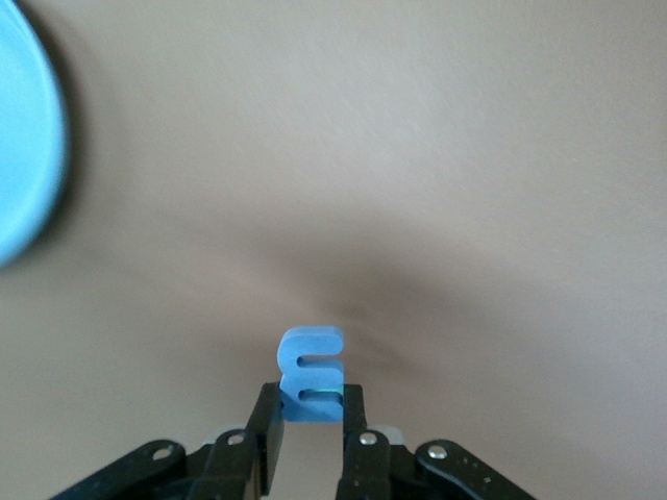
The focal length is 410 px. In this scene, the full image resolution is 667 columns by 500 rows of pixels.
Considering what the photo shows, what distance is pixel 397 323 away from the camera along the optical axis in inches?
10.15

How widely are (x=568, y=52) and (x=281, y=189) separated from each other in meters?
0.178

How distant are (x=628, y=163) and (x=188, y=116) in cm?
25.9

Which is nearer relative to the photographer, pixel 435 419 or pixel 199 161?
pixel 199 161

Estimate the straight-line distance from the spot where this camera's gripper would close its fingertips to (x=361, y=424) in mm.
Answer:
41

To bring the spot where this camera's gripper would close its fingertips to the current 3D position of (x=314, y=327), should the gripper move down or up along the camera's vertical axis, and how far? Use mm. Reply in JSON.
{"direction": "up", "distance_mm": 35}

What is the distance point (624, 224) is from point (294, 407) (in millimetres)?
216

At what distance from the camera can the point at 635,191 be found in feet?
0.755

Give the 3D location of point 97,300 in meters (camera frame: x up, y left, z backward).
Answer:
(-0.031, 0.163, -0.273)

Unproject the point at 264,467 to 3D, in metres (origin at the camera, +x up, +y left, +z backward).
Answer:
(-0.067, 0.023, -0.127)

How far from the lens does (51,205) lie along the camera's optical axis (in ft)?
0.856

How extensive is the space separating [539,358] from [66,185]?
32.2 cm

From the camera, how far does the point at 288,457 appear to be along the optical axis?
0.932 feet

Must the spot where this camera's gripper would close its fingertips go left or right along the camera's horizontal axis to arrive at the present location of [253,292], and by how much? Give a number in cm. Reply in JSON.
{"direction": "left", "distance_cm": 4.3}

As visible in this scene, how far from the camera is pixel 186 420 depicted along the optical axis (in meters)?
0.285

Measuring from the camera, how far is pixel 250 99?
0.239m

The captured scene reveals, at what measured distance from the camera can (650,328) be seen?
0.803 ft

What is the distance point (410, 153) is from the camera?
0.777ft

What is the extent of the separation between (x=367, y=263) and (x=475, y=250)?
2.60 inches

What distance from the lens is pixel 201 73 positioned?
0.238 meters

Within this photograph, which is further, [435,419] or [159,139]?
[435,419]

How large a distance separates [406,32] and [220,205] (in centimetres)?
14.9

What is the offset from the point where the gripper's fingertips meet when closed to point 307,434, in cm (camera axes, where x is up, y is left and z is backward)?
(-6.3, 1.0, -11.5)

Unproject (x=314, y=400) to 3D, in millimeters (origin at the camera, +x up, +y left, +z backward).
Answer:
(-54, 8, -150)

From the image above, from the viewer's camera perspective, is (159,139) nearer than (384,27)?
No
